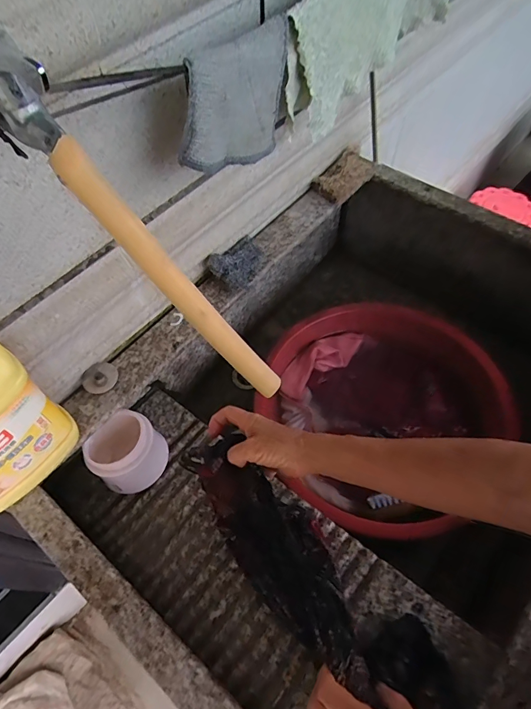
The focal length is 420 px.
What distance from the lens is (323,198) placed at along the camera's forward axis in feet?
2.392

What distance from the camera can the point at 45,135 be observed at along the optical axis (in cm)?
25.1

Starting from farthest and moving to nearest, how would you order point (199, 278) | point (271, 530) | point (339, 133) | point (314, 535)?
1. point (339, 133)
2. point (199, 278)
3. point (314, 535)
4. point (271, 530)

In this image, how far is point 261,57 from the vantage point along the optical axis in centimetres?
41.6

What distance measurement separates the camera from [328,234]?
88.0 cm

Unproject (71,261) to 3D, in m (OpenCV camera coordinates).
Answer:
(-0.208, -0.098, 0.448)

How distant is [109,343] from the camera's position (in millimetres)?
553

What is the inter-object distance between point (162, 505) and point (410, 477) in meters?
0.335

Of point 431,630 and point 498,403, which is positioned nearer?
point 431,630

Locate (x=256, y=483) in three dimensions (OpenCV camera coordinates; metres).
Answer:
(-0.011, 0.144, 0.451)

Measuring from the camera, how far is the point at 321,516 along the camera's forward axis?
51.1cm

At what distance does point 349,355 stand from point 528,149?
200.4 cm

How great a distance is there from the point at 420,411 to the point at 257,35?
523 mm

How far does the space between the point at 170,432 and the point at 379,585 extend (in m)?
0.347

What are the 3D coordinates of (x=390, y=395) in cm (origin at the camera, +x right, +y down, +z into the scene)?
(20.1, 6.9, 67.7)

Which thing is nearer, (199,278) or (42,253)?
(42,253)

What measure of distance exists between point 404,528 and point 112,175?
53.0cm

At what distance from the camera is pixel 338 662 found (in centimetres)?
36.1

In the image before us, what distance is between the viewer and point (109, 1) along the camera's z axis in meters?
0.334

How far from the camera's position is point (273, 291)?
822 mm

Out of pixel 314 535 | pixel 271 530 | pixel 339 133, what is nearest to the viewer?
pixel 271 530

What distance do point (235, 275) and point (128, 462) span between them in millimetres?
303

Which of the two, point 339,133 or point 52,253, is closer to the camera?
point 52,253
